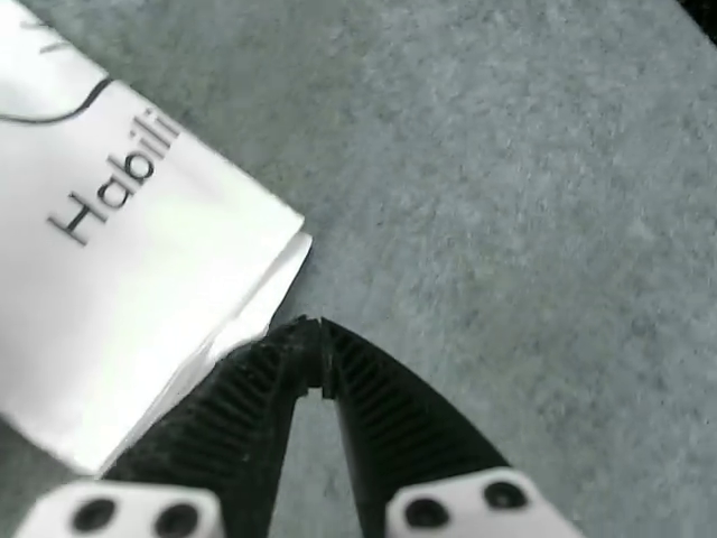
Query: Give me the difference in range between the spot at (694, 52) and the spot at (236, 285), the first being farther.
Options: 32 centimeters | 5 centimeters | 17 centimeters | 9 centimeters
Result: 5 centimeters
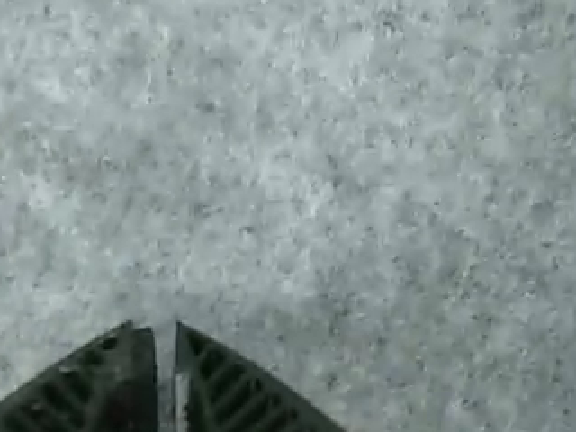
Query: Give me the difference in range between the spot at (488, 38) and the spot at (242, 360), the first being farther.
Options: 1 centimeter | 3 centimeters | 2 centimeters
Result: 3 centimeters
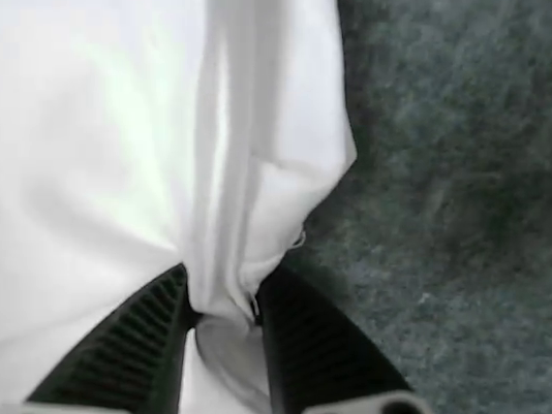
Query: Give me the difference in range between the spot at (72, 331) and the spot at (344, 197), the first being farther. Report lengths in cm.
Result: 2 centimeters
